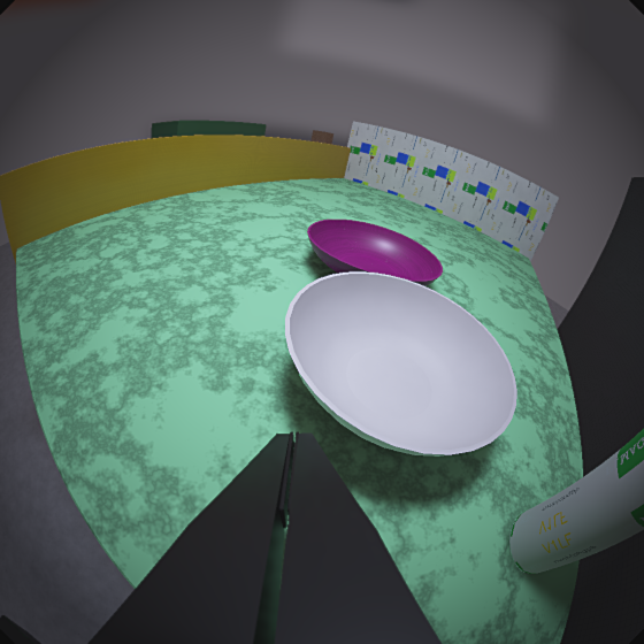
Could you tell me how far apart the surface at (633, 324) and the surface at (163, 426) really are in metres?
0.907 metres
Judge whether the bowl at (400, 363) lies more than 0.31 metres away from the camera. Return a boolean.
false
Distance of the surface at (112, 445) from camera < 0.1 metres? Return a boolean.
false
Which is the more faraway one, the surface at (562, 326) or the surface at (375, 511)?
the surface at (562, 326)
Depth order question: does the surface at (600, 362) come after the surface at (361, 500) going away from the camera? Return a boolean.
true
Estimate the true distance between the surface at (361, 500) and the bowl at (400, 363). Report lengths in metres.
0.129 metres
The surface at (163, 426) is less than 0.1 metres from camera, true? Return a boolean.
false
